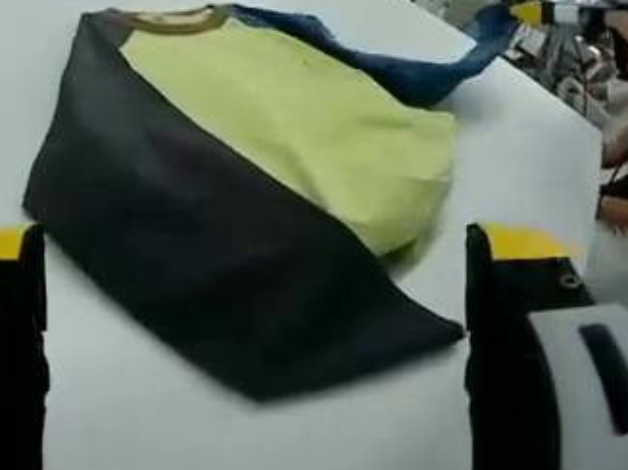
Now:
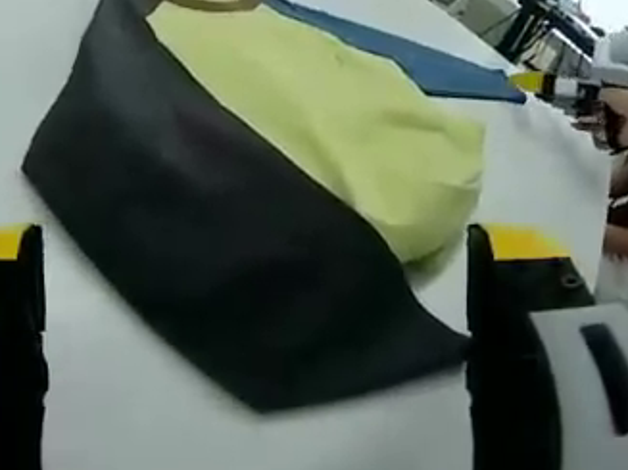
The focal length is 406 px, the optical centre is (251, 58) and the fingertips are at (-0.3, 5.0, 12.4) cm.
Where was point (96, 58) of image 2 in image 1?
[77, 91]
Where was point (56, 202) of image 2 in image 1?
[52, 225]
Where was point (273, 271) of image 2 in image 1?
[254, 271]
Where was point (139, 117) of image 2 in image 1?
[118, 141]
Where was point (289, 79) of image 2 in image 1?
[260, 92]
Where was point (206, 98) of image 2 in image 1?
[178, 118]
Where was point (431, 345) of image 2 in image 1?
[416, 332]
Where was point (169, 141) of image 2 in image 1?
[147, 160]
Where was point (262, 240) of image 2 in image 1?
[240, 244]
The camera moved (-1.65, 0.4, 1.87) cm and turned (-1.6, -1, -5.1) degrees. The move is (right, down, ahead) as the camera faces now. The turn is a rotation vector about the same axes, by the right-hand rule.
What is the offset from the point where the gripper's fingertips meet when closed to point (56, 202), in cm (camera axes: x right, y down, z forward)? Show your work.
Match in image 1: (52, 225)
Lens distortion: too large to triangulate
Depth by eye ≈ 16.1 cm
Right of the camera ≈ -8.8 cm
Down from the camera ≈ 6.5 cm
From the fingertips = (right, down, depth) - fingertips = (-8.8, 6.5, 16.1) - (-0.3, 5.0, 12.4) = (-8.5, 1.5, 3.7) cm
Between the fingers? no
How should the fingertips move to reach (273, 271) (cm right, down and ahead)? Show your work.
Match in image 1: (254, 271)
Lens distortion: too large to triangulate
Depth by eye ≈ 16.2 cm
Right of the camera ≈ 1.0 cm
Down from the camera ≈ 9.4 cm
From the fingertips = (right, down, depth) - fingertips = (1.0, 9.4, 16.2) - (-0.3, 5.0, 12.4) = (1.3, 4.4, 3.8) cm
Between the fingers? no
